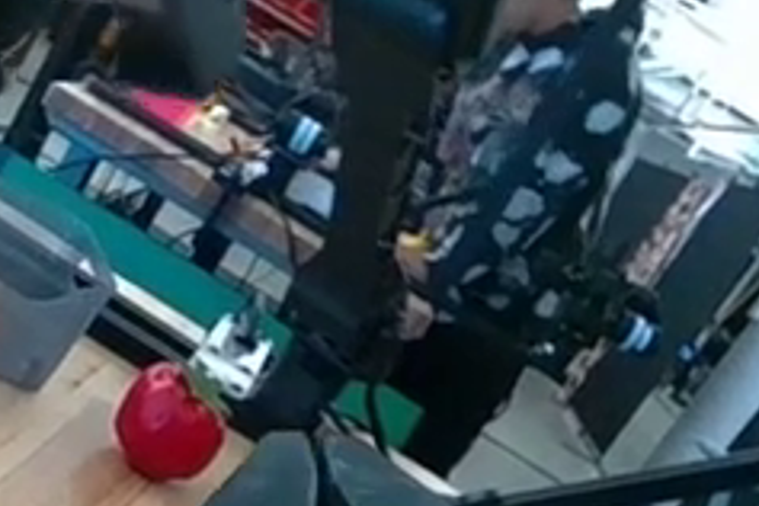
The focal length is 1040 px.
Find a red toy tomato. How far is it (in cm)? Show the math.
Pixel: (168, 424)
Edges: (129, 387), (200, 470)
Size in pixels = sqrt((200 - 129)^2 + (470 - 387)^2) = 109 px
Actual size ≈ 6.5 cm
Depth = focal length * actual size / size in pixels = 1040 * 6.5 / 109 = 62.0 cm
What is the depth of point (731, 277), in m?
4.901
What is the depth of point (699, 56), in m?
4.706
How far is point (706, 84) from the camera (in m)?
4.731
